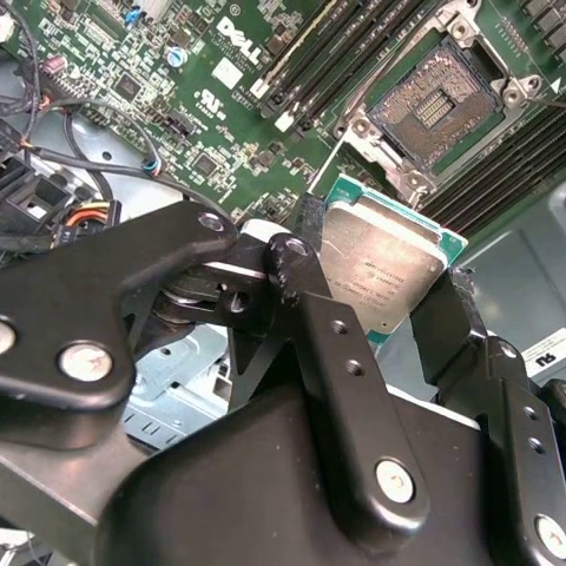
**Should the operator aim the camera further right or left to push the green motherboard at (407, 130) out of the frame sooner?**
left

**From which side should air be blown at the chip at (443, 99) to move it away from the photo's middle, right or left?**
left

